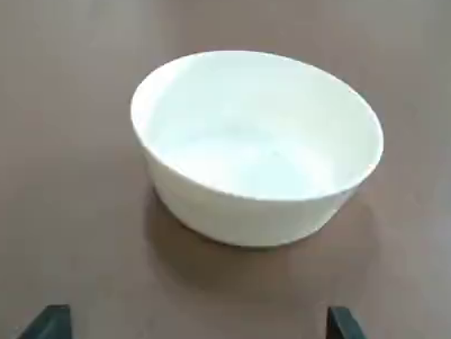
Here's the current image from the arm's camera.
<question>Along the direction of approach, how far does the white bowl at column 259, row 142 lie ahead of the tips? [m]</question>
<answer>About 0.100 m.</answer>
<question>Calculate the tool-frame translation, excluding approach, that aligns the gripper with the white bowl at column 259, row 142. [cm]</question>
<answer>2.6 cm right; 5.4 cm up.</answer>
